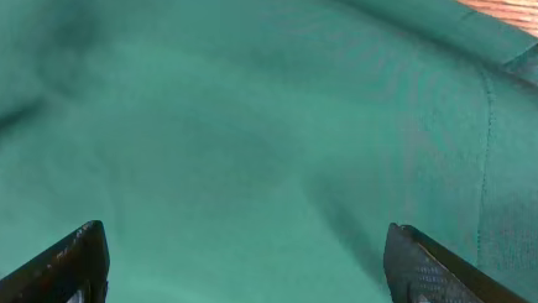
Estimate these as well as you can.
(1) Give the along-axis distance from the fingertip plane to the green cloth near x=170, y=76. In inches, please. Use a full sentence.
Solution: The fingertips would draw even with the green cloth near x=170, y=76 after a forward move of 4 inches.
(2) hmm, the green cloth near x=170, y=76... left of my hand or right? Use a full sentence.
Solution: To center on the green cloth near x=170, y=76, the arm must translate left.
